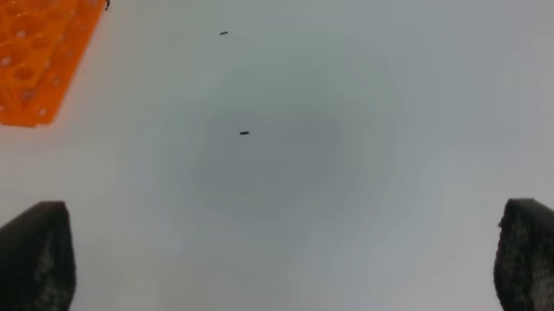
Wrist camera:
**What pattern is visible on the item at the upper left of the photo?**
It has a pattern of many rounded holes or recesses.

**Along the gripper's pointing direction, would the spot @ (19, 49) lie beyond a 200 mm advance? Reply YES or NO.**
YES

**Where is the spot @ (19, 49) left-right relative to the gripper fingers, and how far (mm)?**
left 200 mm

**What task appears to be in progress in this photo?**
Unclear; possibly approaching small dark objects

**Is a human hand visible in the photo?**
No, none is visible.

